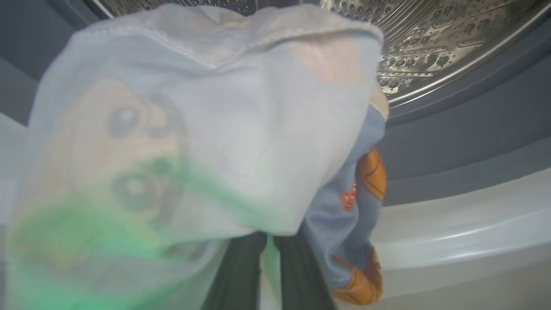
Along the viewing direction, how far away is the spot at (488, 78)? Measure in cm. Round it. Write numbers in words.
Twelve centimetres
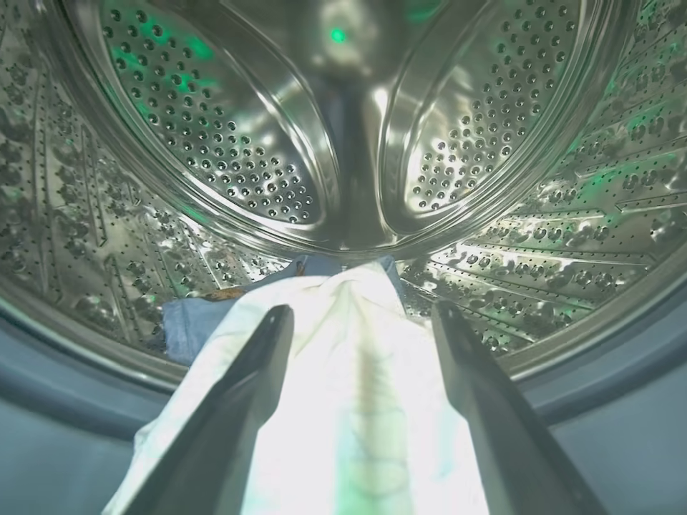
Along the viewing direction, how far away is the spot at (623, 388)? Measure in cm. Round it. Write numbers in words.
Fourteen centimetres
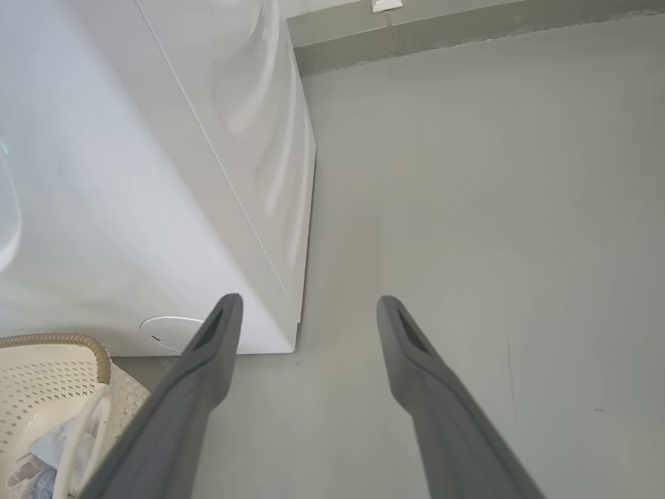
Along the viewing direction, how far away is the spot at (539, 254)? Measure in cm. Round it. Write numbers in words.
Thirty-seven centimetres
